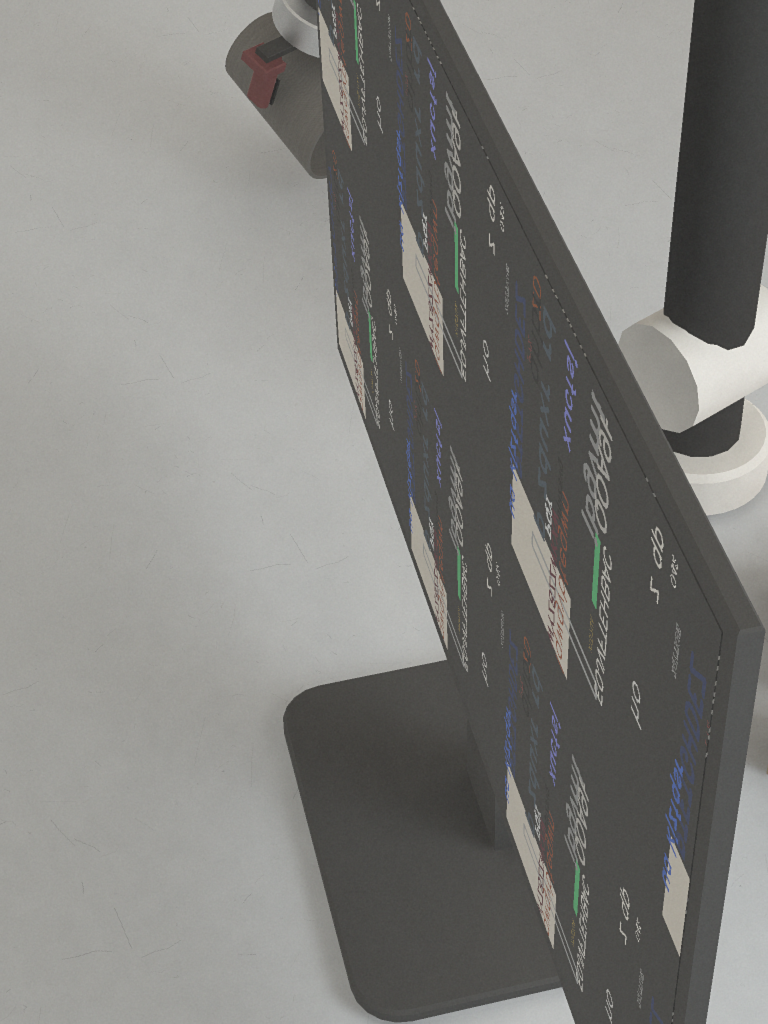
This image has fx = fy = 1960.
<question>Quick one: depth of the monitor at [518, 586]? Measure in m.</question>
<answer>0.796 meters</answer>
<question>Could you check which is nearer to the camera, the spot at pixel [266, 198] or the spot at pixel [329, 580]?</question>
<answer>the spot at pixel [329, 580]</answer>
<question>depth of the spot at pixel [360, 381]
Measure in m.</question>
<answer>1.118 meters</answer>
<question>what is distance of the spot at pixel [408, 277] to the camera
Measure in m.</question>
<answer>0.909 meters</answer>
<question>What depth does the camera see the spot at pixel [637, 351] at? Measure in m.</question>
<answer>1.170 meters</answer>
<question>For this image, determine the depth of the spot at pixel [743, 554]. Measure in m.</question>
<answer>1.192 meters</answer>
